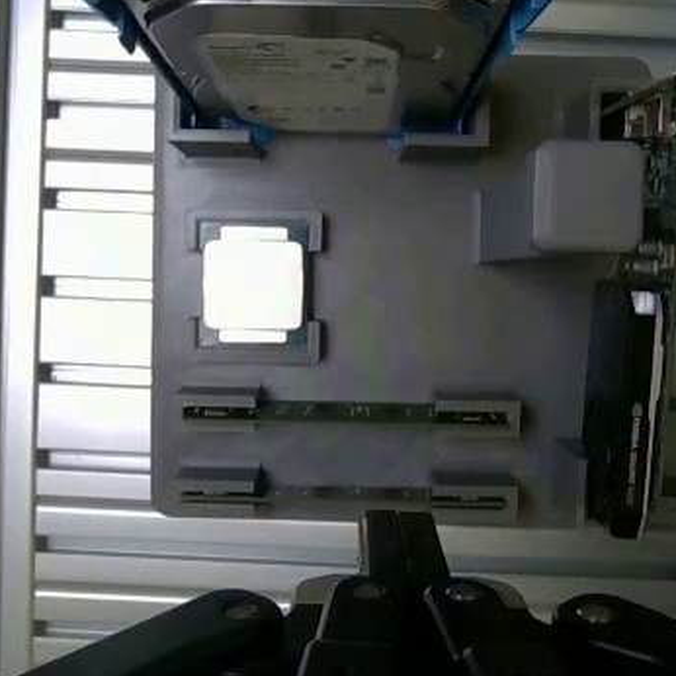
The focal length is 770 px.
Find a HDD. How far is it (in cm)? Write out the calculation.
Pixel: (321, 43)
Endpoints: (99, 12), (527, 29)
Apparent size = √((527 - 99)² + (29 - 12)²) = 428 px
Actual size ≈ 11.3 cm
Distance = focal length · actual size / apparent size = 770 · 11.3 / 428 = 20.3 cm
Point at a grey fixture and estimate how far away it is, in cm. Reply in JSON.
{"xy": [358, 211], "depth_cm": 33.6}
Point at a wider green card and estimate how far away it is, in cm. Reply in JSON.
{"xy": [637, 368], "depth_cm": 26.6}
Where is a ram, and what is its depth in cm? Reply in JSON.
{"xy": [346, 495], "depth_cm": 34.3}
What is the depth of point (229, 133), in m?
0.301
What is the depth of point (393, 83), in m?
0.257
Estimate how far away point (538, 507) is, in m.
0.343
